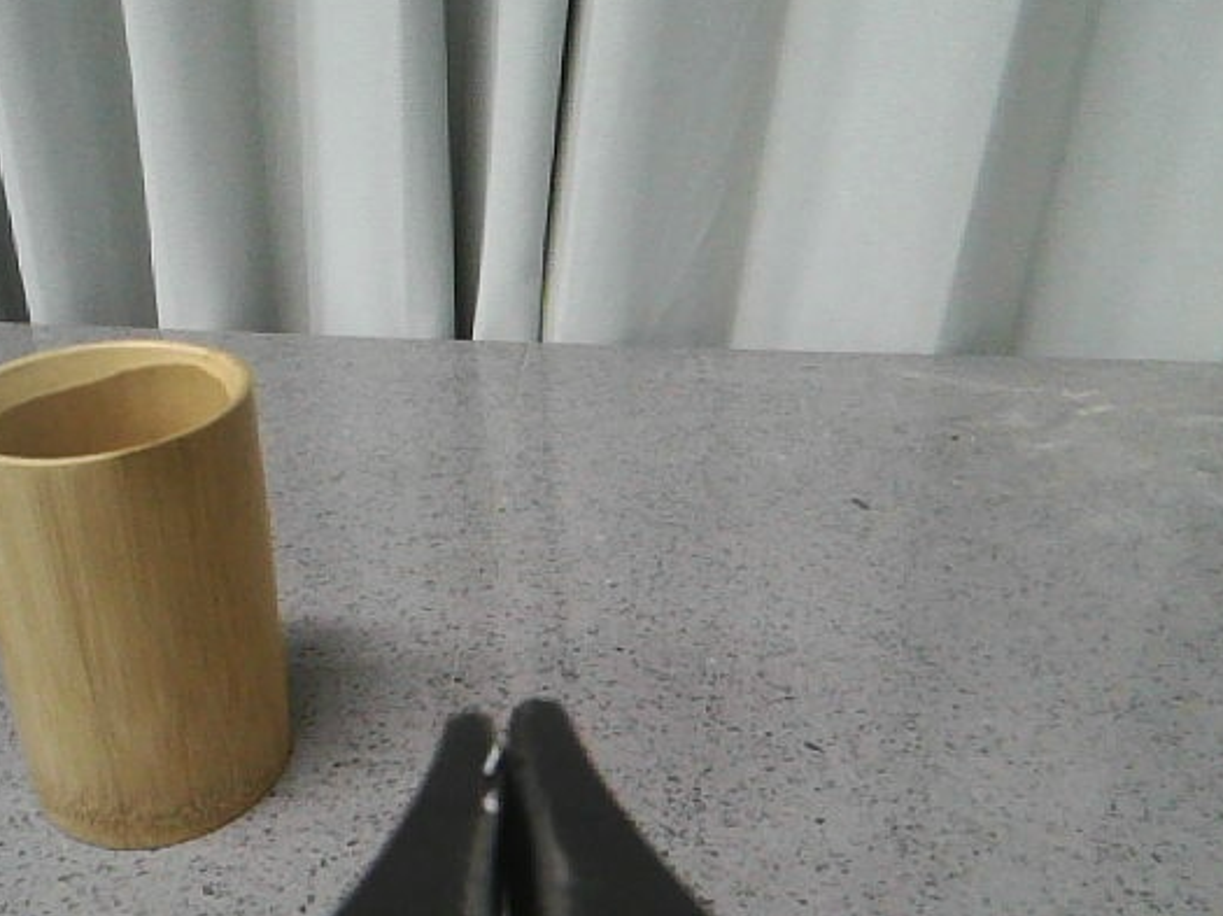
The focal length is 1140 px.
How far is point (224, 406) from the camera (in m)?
0.302
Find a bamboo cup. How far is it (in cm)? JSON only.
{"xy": [103, 462], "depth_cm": 27.8}
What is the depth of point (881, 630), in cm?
43.4
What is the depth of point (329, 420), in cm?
59.8
